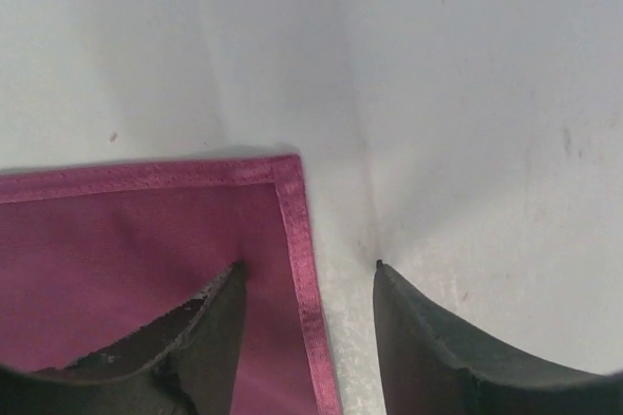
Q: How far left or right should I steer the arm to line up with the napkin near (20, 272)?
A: Just about 9.5 centimeters to the left.
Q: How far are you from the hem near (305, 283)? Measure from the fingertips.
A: It's 0.5 centimeters.
